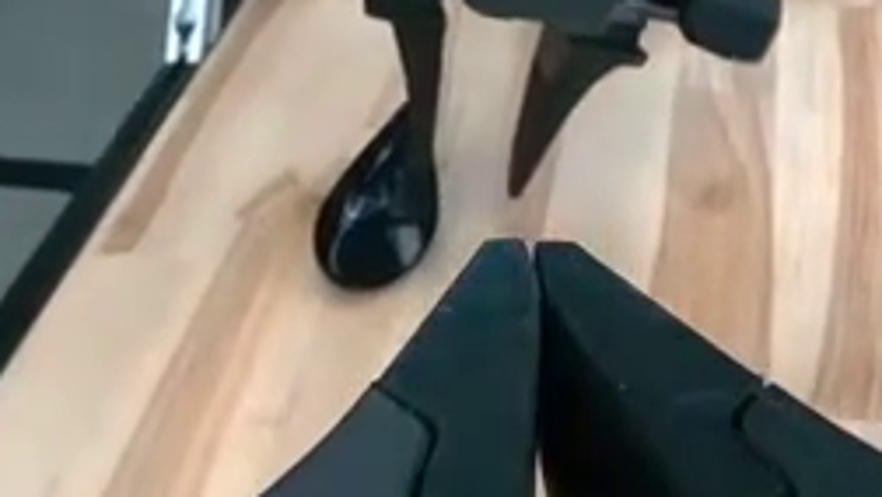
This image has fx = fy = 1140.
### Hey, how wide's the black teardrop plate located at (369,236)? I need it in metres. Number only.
0.059

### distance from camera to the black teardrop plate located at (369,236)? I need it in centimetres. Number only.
43.4

